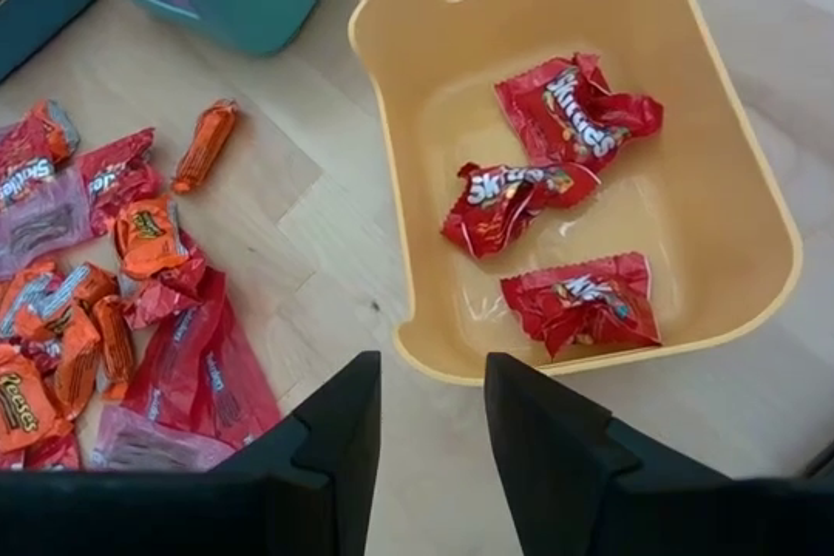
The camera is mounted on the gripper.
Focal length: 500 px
(1) If this image were displayed normally, would the orange candy near [216, 122] show up on the left or right half?
Solution: left
(2) If air were blown at the yellow bin near [689, 209] from the photo's middle outward, which way would the yellow bin near [689, 209] be pushed, right or left?
Solution: right
(3) One statement says the yellow bin near [689, 209] is right of the image centre; another says it is left. Which should be accepted, the second or the first?
Solution: the first
